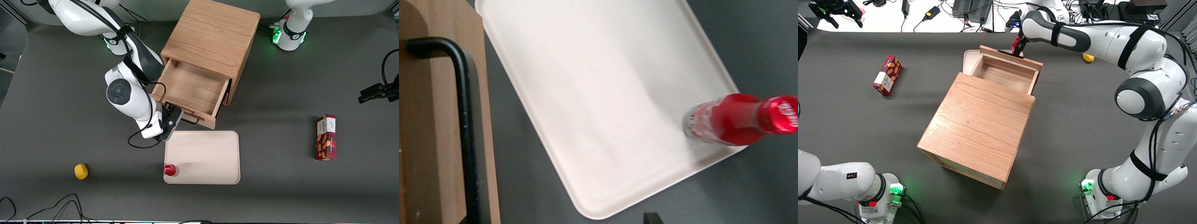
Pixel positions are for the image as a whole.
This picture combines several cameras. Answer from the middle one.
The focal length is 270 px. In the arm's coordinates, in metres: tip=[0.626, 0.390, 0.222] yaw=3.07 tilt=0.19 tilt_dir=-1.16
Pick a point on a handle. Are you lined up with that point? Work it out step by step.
Handle: at (468, 160)
Going straight down, the gripper lands at: (587, 167)
Error right in the image ≈ -0.039 m
Error up in the image ≈ 0.036 m
Image right, in the arm's axes = (cos(yaw), sin(yaw)) = (cos(3.07), sin(3.07)) = (-0.997, 0.072)
Image up, in the arm's axes = (-sin(yaw), cos(yaw)) = (-0.072, -0.997)
Move = error right * image right + error up * image up = -0.039 * (-0.997, 0.072) + 0.036 * (-0.072, -0.997) = (0.036, -0.039) m
Goal = tip + move = (0.626, 0.390) + (0.036, -0.039) = (0.662, 0.351) m
Distance to move = sqrt(0.036^2 + (-0.039)^2) = 0.053 m
Lined up (within 0.02 m)? 0.053 >= 0.02, so no
